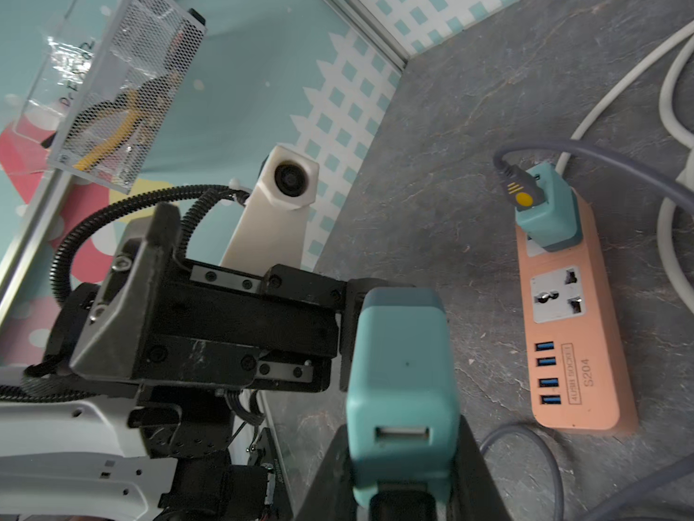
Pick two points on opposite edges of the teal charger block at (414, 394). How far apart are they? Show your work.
True size ≈ 2.5 cm
Opposite edges: (347, 399), (457, 391)
Size in pixels = √((457 - 347)² + (399 - 391)²) = 110 px
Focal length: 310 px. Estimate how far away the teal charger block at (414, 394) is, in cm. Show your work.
Distance from the camera = focal length × true size / size in pixels = 310 × 2.5 / 110 = 7.0 cm
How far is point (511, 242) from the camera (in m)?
0.301
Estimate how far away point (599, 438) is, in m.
0.196
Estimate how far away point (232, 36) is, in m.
0.571
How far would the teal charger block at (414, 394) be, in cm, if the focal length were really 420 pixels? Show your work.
Distance from the camera = focal length × true size / size in pixels = 420 × 2.5 / 110 = 9.5 cm
